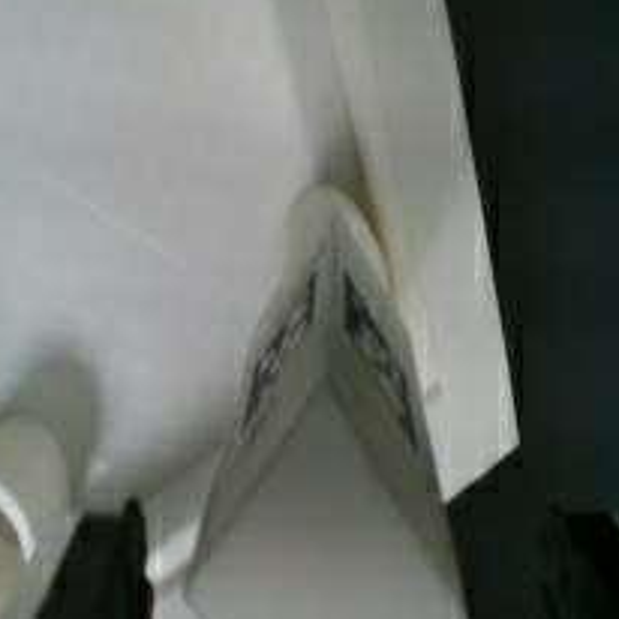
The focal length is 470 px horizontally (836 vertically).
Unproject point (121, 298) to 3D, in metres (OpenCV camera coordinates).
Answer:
(-0.063, -0.002, 0.160)

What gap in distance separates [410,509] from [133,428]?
4.84 inches

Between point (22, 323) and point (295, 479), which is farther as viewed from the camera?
point (22, 323)

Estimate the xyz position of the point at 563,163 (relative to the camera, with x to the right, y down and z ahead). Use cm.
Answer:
(9.0, -2.9, 16.7)

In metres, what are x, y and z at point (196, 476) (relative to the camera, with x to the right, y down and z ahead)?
(-0.039, 0.033, 0.166)

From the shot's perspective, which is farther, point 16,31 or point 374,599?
point 16,31

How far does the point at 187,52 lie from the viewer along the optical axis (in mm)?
150

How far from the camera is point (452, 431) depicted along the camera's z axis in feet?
0.49

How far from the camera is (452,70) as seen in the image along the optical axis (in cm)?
13.1

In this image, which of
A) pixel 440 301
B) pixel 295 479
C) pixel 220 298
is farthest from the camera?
pixel 220 298

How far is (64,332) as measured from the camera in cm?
16.1

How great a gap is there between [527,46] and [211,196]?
11.0 centimetres

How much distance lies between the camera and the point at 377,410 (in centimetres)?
8.0

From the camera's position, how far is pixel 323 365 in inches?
2.73

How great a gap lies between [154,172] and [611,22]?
0.16 meters

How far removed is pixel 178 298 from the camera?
0.16 meters

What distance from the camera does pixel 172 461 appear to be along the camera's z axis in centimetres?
17.1

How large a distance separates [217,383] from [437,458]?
7.6 cm

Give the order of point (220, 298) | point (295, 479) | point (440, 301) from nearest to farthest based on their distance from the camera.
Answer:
point (295, 479), point (440, 301), point (220, 298)

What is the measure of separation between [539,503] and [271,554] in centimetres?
15.4

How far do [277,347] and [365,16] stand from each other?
6.0 cm

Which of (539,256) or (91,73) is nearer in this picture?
(91,73)

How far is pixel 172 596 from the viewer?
15.1cm
